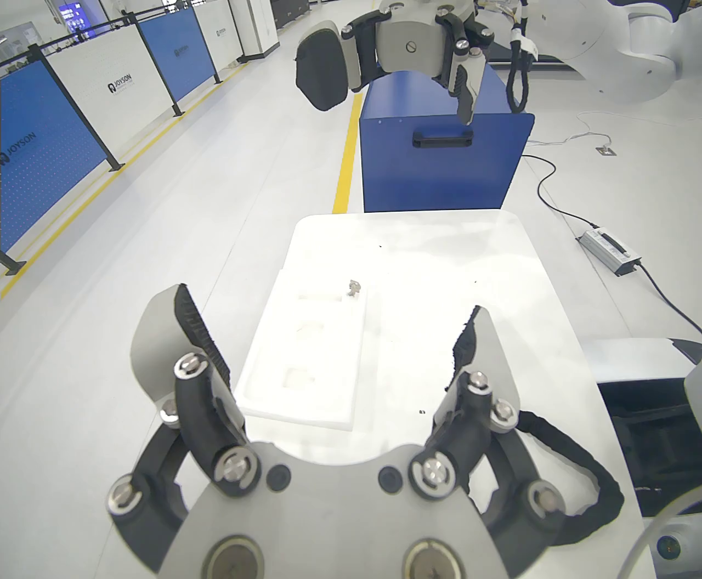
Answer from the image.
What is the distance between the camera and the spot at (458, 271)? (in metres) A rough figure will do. 0.58
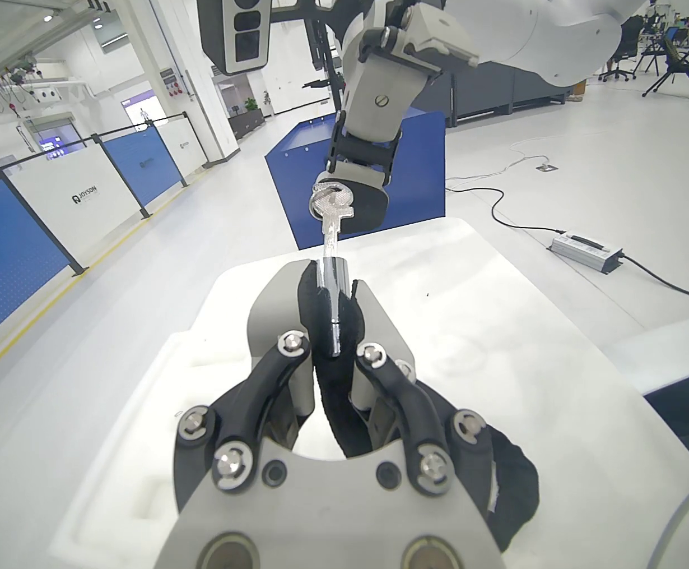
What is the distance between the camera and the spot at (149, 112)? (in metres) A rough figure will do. 4.77
